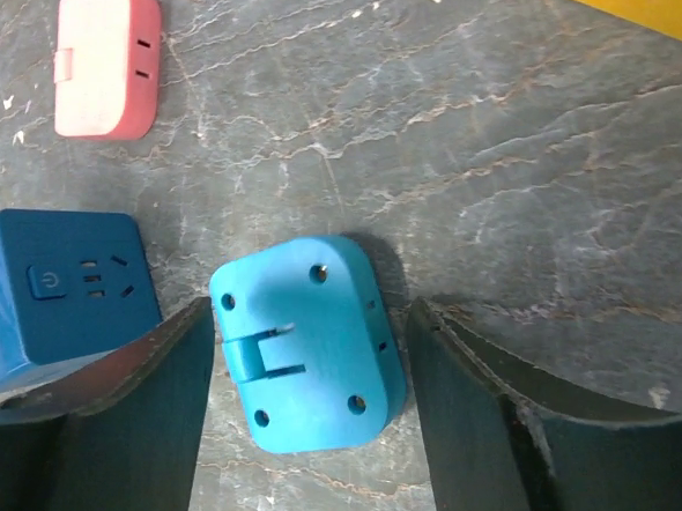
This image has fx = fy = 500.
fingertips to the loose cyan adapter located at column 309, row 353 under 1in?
Yep

